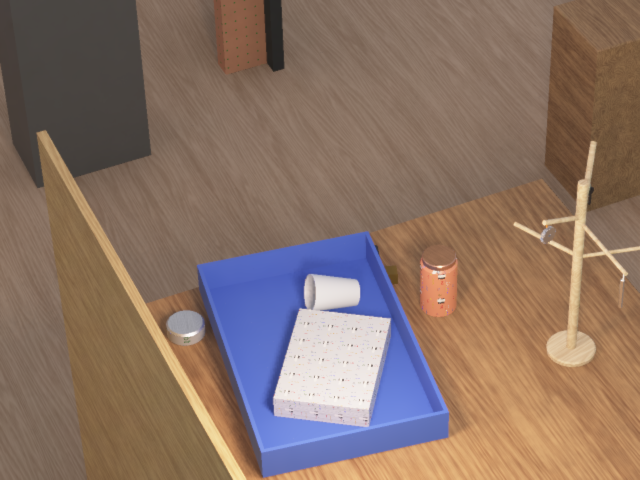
### How far is the cup @ [330, 292] to the can @ [185, 328]? Report lengths in m. Return JSON.
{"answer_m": 0.33}

### what is distance of the can @ [185, 328] to the camera
Report lengths in m. Return JSON.
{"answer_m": 4.57}

### Measure how far the jar @ [438, 281] and the box @ [333, 367] are from each other. Report lengths in m. Return JSON.
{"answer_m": 0.32}

